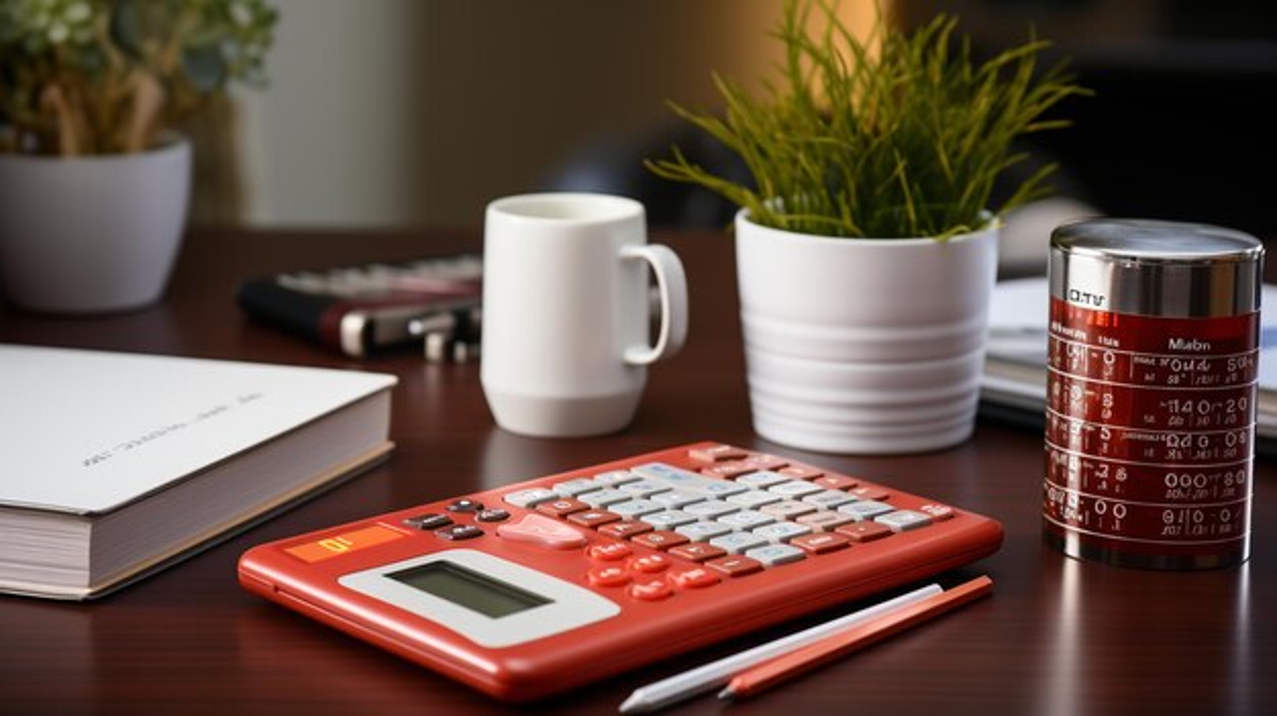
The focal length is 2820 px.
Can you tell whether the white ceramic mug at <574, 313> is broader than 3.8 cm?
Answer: yep
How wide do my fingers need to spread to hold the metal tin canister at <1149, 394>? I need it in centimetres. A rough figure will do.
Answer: 6 cm
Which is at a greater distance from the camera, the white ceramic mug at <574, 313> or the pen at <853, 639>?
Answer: the white ceramic mug
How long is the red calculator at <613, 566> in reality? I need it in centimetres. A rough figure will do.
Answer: 22 cm
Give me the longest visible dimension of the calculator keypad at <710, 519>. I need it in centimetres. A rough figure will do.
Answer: 17 cm
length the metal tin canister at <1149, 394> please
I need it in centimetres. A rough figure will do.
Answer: 11 cm
